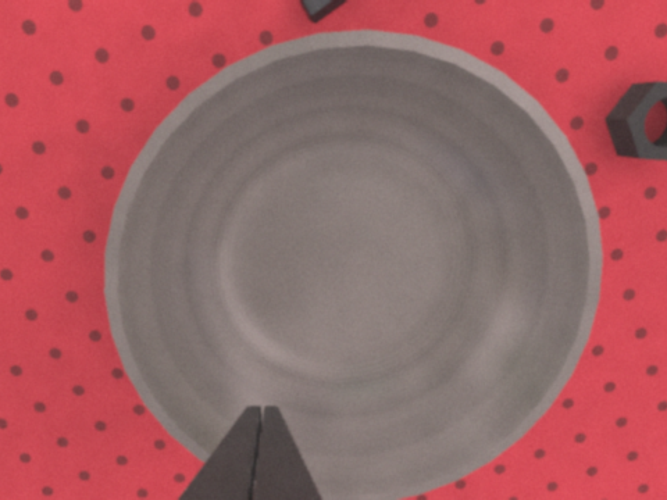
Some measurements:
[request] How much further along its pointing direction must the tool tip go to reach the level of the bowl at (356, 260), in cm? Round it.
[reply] 3 centimetres
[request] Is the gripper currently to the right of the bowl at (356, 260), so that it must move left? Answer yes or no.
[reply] no
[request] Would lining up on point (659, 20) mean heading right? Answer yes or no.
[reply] yes
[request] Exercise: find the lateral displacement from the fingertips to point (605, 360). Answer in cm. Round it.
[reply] 10 centimetres right
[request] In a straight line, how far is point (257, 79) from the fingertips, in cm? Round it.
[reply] 8 centimetres
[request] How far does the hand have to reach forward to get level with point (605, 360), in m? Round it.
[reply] 0.04 metres
